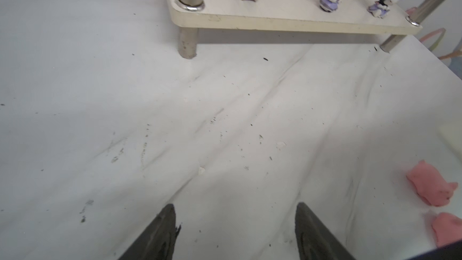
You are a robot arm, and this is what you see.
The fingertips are 71mm off the table.
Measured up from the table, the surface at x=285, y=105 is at 0mm.
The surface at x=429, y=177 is 22mm above the table.
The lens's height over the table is 173mm.
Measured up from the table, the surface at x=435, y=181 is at 24mm.
